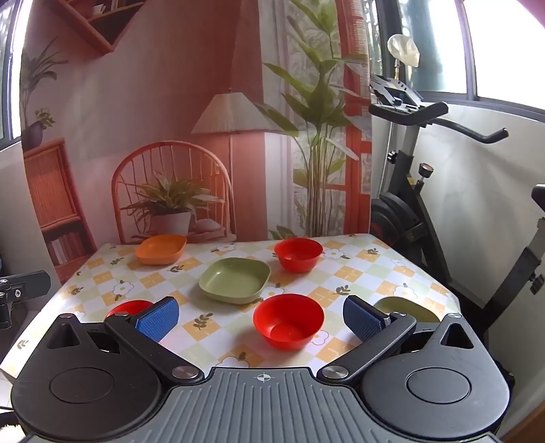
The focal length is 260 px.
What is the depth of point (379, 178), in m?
1.20
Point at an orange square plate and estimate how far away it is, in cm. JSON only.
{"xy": [161, 248], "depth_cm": 73.4}
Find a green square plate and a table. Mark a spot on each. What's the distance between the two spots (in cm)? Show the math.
Green square plate: pixel (234, 279), depth ~ 57.9 cm
Table: pixel (385, 269), depth ~ 59.6 cm
Difference across the image ~ 37.9 cm
Depth difference = 59.6 - 57.9 = 1.7 cm
Straight-line distance = sqrt(difference across the image**2 + depth difference**2) = sqrt(37.9**2 + 1.7**2) = 37.9 cm
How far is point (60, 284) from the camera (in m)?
0.80
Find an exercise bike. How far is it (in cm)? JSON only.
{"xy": [408, 211], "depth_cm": 81.5}
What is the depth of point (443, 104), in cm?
40.0
